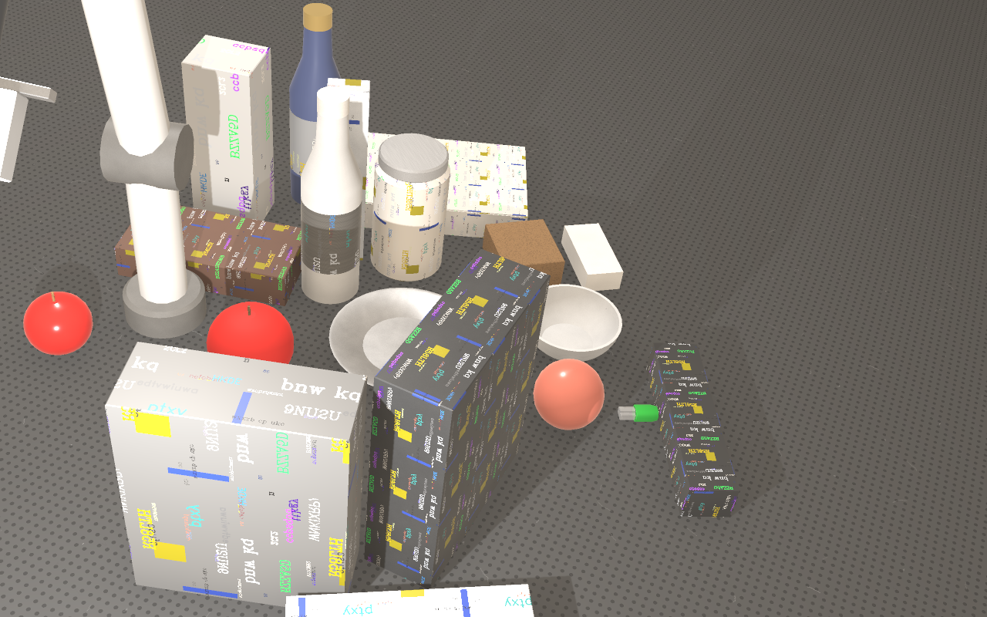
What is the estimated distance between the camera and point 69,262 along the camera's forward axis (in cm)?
116.0

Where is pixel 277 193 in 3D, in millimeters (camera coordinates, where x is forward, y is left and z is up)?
(1288, 250, 132)

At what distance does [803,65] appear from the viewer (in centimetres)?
166.9

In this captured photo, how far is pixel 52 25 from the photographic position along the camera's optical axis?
1518 mm

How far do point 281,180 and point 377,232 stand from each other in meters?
0.204

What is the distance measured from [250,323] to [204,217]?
0.215m

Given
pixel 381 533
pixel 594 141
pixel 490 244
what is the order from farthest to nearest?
pixel 594 141 > pixel 490 244 > pixel 381 533

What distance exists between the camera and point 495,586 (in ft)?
2.855

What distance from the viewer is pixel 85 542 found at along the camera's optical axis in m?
0.907

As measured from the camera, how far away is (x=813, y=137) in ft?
4.970

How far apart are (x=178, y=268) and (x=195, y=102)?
18.4cm

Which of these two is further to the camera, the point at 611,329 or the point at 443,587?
the point at 611,329

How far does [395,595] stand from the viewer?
33.62 inches

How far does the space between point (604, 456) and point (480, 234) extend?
1.109 feet

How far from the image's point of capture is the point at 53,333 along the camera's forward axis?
1023 mm

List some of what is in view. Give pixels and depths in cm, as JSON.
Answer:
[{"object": "bowl", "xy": [577, 323], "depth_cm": 116.6}]

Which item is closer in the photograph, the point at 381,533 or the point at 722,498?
the point at 381,533

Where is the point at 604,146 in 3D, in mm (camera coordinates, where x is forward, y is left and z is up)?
(1441, -144, 210)
